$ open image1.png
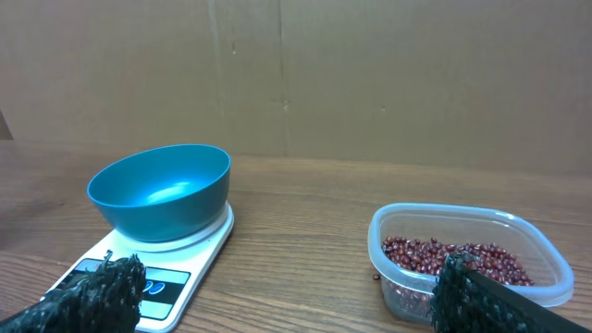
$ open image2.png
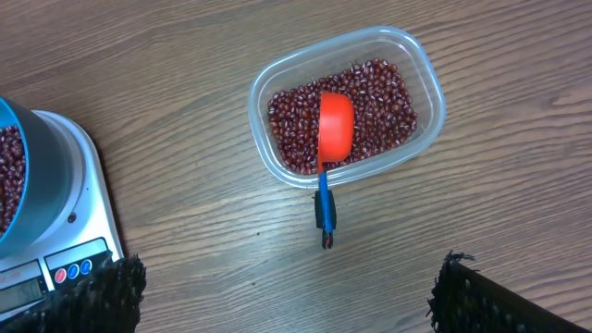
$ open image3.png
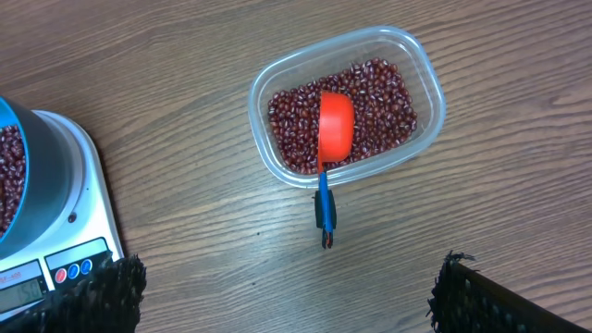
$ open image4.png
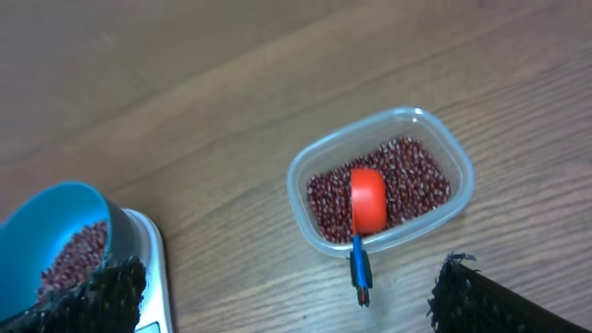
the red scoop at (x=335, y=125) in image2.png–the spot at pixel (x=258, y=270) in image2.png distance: 17.1 cm.
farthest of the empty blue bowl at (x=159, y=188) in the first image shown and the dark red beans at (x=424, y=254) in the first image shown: The empty blue bowl.
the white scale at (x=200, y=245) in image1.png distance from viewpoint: 36.0 cm.
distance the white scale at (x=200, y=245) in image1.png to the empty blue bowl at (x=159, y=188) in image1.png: 13.2 cm.
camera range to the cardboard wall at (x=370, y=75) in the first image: 54.6 cm.
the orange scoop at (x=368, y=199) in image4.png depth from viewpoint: 26.6 cm.
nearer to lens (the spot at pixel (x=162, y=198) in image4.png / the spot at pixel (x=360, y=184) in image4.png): The spot at pixel (x=360, y=184) in image4.png.
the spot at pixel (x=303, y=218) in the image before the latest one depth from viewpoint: 31.5 cm.
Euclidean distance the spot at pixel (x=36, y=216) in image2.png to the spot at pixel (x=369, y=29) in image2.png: 32.6 cm.
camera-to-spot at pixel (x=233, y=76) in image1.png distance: 61.0 cm.
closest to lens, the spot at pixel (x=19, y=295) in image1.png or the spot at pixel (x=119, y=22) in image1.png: The spot at pixel (x=19, y=295) in image1.png.
